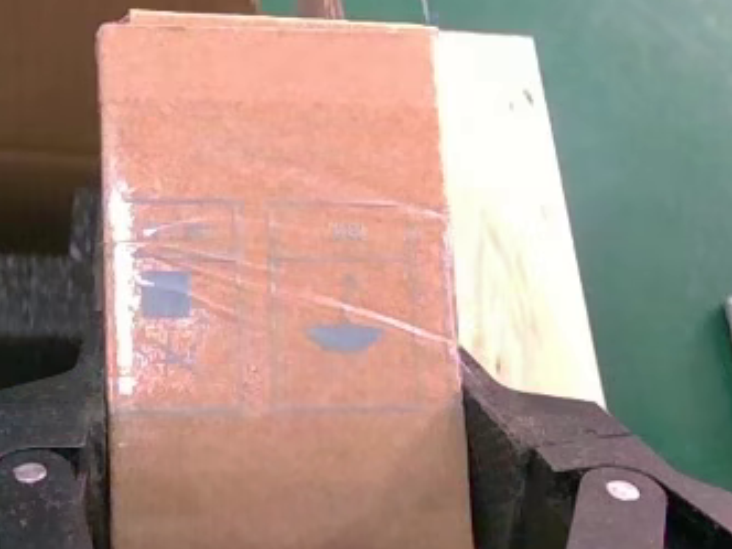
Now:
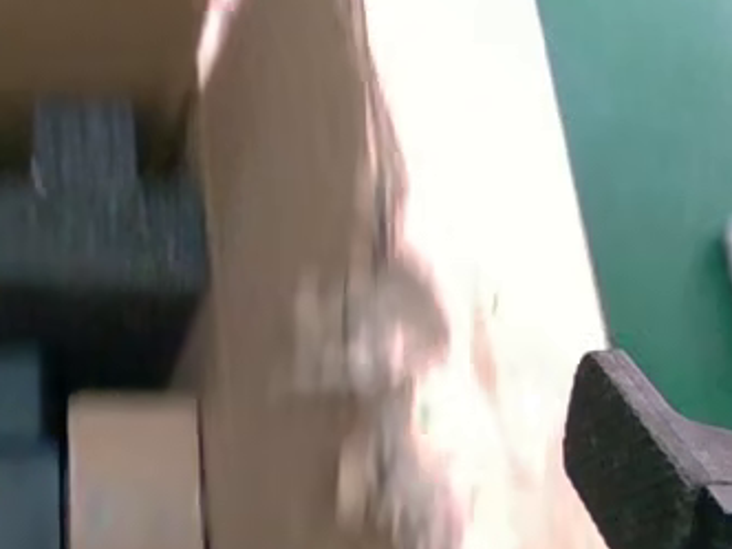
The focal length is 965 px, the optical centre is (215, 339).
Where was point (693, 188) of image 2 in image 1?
[696, 262]
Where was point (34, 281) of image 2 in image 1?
[69, 339]
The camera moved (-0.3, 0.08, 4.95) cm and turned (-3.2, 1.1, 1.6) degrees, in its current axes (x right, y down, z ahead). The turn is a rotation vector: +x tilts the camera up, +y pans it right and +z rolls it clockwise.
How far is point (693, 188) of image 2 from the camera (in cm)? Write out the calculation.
In image 1: (696, 262)
Lens distortion: small
With the camera's turn undone = (696, 262) rotated by (3.2, -1.1, -1.6) degrees = (673, 195)
Disparity in x = 673 - 693 = -20 px
Pixels from centre = 673 - 215 = 458 px
Depth = (focal length × move right - pixels from centre × move ahead) / disparity = (965 × (-0.3) - 458 × 4.95) / (-20) = (-289.5 - 2267.1) / (-20) = -2556.6 / (-20) = 127.8 cm
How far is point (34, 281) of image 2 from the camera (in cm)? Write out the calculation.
In image 1: (69, 339)
Lens distortion: small
With the camera's turn undone = (69, 339) rotated by (3.2, -1.1, -1.6) degrees = (49, 289)
Disparity in x = 49 - 34 = 15 px
Pixels from centre = 49 - 215 = -166 px
Depth = (focal length × move right - pixels from centre × move ahead) / disparity = (965 × (-0.3) - (-166) × 4.95) / 15 = (-289.5 - (-821.7)) / 15 = 532.2 / 15 = 35.5 cm
